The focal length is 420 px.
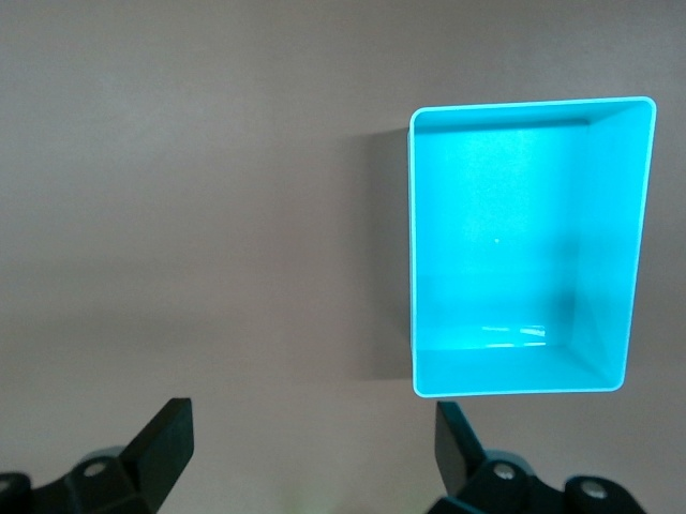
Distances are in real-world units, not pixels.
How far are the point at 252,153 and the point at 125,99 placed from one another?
16.9 centimetres

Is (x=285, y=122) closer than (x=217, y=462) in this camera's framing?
Yes

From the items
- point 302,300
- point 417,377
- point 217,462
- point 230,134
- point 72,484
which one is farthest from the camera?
point 217,462

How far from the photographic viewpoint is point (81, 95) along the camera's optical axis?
51.1cm

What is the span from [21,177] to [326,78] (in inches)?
16.38

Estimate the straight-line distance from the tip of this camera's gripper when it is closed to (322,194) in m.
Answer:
0.394

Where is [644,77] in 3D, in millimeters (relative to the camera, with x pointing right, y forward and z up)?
(355, 488, 215)

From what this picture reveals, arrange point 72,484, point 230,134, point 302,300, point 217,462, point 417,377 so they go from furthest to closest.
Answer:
point 217,462, point 302,300, point 230,134, point 417,377, point 72,484

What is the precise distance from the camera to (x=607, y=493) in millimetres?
93

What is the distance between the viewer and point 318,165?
0.523 metres

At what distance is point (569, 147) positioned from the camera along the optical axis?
50.9 centimetres

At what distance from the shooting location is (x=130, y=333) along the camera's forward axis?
58.2cm

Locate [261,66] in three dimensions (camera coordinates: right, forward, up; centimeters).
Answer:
(-10.2, 49.8, 23.2)

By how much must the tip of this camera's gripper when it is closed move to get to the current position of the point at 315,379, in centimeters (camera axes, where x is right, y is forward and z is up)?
(-3.2, 42.7, -11.3)

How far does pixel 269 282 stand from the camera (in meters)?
0.559

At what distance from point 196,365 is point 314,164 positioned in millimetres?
330

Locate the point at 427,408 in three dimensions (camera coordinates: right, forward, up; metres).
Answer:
(0.117, 0.596, -0.216)

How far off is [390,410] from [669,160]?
0.487m

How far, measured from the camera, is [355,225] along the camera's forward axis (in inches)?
21.23

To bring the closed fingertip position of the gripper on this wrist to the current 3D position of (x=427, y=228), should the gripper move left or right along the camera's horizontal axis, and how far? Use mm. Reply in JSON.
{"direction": "right", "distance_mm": 116}

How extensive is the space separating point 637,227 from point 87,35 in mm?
664

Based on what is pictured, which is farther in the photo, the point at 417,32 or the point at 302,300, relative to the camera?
the point at 302,300

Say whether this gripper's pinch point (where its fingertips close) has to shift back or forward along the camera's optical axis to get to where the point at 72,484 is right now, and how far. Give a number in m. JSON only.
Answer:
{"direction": "back", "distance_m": 0.063}

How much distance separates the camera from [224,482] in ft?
2.084

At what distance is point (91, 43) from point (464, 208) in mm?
501

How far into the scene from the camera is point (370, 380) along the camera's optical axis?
0.589 meters

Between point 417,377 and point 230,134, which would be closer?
point 417,377
